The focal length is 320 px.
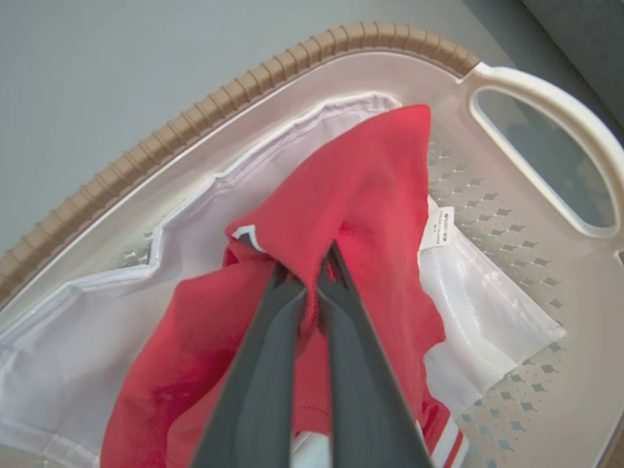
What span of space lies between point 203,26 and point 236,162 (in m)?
0.215

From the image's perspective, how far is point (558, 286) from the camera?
19.6cm

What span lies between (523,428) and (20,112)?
17.05 inches

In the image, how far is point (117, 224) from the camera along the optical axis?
12.4cm

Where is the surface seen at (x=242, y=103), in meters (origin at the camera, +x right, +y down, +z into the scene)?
(-0.030, -0.056, 0.132)

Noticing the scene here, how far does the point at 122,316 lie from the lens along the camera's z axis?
0.481ft

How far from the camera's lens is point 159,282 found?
0.154 metres

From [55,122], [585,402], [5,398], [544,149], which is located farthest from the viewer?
[544,149]

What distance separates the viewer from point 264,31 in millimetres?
288

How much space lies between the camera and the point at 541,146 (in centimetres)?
32.4

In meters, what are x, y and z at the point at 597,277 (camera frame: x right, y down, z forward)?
(0.159, 0.024, 0.174)

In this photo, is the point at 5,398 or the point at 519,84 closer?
the point at 5,398

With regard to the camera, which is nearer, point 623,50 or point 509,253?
point 509,253

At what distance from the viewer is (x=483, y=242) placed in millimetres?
227

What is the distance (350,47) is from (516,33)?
0.316m

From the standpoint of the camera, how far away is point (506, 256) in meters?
0.218

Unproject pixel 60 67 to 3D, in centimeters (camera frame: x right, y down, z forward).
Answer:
(-21.7, -14.4, 25.1)

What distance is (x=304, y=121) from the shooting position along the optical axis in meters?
0.156

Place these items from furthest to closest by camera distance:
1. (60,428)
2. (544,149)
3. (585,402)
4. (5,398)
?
1. (544,149)
2. (585,402)
3. (60,428)
4. (5,398)

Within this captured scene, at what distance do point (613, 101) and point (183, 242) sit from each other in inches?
16.32

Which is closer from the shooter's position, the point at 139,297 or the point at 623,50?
the point at 139,297

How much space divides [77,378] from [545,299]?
0.269 metres

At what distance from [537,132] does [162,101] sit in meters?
0.370
